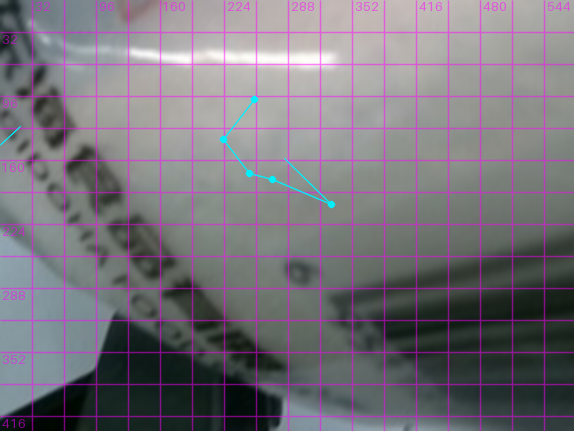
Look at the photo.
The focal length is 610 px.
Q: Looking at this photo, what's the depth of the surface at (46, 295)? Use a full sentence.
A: Measured from the camera, the surface at (46, 295) is 25.8 cm away.
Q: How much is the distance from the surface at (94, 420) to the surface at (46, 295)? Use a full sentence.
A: Between the surface at (94, 420) and the surface at (46, 295), the distance is 21.0 cm.
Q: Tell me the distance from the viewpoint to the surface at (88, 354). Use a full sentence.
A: The surface at (88, 354) appears at a camera distance of 23.0 cm.
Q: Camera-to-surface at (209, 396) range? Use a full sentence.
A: The scene depth at the surface at (209, 396) is 6.7 cm.
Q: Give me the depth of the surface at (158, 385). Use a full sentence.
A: The camera's distance to the surface at (158, 385) comes out to 6.8 cm.
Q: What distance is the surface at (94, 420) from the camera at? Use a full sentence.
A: The depth of the surface at (94, 420) is 6.3 cm.
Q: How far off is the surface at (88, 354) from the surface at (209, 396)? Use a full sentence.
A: The distance from the surface at (209, 396) to the surface at (88, 354) is 17.8 cm.
